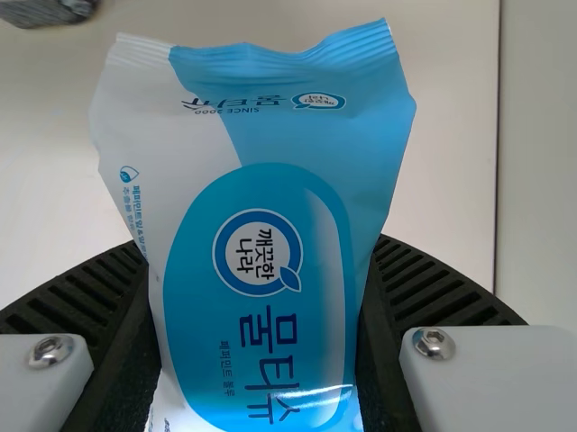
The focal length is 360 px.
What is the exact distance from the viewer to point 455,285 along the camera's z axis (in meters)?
0.09

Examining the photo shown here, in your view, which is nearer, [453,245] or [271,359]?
[271,359]

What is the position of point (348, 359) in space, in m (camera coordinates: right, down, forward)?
(0.014, 0.034, 0.084)

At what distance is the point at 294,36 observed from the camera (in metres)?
0.19

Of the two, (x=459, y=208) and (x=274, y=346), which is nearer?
(x=274, y=346)

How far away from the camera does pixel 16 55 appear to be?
0.18 meters

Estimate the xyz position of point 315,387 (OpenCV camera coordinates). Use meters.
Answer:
(0.006, 0.041, 0.084)

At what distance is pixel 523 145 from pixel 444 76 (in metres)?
0.06

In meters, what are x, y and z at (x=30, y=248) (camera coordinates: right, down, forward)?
(-0.142, 0.018, 0.192)

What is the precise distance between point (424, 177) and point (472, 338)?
0.514 feet

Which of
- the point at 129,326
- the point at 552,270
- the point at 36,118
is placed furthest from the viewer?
the point at 552,270

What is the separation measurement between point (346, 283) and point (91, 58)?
0.589 ft

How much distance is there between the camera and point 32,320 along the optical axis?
0.238ft

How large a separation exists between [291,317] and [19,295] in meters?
0.19

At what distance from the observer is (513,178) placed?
208mm

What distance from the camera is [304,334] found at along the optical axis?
0.08 metres

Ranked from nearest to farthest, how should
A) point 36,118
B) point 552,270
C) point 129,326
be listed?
point 129,326 < point 36,118 < point 552,270

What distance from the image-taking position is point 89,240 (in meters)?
0.19

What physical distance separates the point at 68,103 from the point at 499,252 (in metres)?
0.26

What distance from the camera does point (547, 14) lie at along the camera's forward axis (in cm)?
18.6

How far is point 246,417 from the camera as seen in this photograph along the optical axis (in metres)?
0.08

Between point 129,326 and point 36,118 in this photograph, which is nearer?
point 129,326

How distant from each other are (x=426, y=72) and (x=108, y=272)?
0.19m
